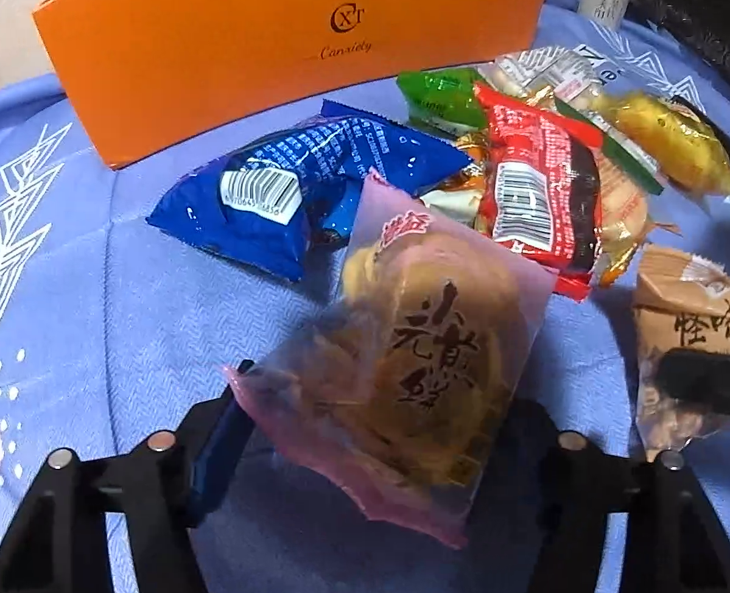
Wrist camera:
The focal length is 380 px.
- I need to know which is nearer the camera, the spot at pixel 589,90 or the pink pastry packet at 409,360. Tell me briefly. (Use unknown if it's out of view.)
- Should be the pink pastry packet at 409,360.
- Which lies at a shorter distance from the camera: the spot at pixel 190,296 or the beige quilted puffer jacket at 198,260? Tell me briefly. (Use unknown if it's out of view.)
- unknown
